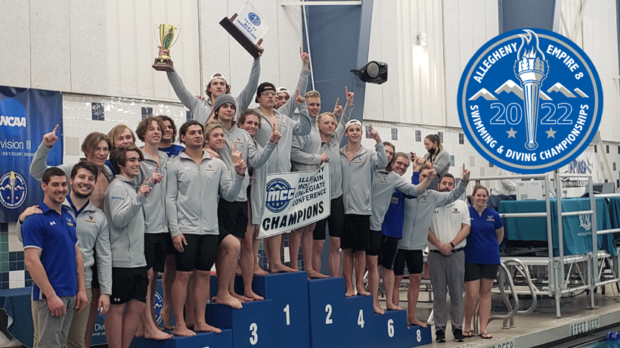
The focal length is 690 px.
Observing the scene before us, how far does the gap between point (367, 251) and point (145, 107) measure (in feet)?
11.0

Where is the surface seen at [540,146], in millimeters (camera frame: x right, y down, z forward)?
(3756, -450, 11188)

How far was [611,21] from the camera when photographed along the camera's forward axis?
16.9m

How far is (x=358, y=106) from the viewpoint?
962 cm

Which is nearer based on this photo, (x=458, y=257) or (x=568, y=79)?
(x=458, y=257)

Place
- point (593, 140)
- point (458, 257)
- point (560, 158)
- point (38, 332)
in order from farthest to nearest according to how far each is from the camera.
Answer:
point (593, 140) > point (560, 158) > point (458, 257) > point (38, 332)

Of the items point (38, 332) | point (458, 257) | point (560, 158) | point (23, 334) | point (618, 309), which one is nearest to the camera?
point (38, 332)

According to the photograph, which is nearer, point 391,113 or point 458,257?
point 458,257

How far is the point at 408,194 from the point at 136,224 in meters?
3.14

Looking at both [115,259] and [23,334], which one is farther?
[23,334]

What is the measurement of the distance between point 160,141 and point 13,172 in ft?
7.24

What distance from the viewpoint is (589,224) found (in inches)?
364

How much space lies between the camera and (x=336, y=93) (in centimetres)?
963

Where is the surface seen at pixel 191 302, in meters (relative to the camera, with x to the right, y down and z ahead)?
(-0.92, 0.99, 5.32)

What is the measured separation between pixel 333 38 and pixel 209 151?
4834 mm

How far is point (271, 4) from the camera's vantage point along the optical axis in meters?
9.78

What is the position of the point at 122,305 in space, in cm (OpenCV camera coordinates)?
(-131, 92, 481)

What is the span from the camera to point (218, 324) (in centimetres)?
543

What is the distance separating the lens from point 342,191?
6.61 m

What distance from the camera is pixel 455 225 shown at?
7.29m

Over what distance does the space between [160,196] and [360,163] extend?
2.27 metres

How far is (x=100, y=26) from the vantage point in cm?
781

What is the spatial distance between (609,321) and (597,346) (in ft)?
2.94
